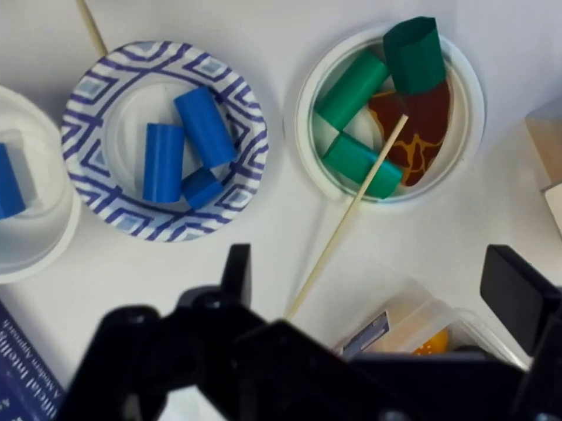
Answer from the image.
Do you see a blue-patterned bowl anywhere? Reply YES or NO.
YES

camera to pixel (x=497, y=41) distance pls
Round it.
35 cm

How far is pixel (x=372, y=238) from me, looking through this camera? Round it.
39 cm

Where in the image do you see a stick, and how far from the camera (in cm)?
(x=346, y=216), 36 cm

